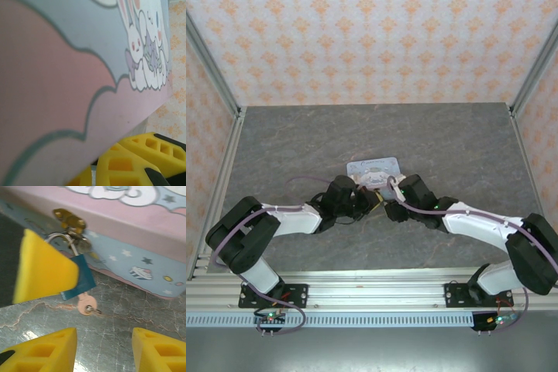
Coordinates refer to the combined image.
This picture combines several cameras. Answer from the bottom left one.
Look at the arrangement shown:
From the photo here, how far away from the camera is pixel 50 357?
62mm

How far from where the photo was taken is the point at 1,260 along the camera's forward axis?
6.3 centimetres

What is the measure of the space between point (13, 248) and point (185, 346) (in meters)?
0.087

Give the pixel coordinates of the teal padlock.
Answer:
[82,276]

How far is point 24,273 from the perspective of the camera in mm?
68

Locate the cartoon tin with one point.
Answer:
(145, 263)

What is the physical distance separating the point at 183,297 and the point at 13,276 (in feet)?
0.491

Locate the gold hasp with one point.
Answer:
(69, 219)

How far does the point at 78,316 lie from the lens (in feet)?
0.544

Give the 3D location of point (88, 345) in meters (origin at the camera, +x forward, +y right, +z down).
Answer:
(0.156, -0.005, 0.069)

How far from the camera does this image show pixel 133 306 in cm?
15.5

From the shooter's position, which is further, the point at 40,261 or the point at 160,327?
the point at 160,327

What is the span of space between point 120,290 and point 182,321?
0.226ft

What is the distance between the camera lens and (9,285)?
65 mm

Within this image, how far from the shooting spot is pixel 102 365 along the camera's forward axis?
0.149 metres

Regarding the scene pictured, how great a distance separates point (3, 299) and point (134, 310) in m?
0.122

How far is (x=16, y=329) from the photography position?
17.8cm

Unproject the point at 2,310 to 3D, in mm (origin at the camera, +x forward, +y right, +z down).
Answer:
(188, -107, 38)

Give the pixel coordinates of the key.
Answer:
[85, 303]

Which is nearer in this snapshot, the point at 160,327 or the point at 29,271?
the point at 29,271
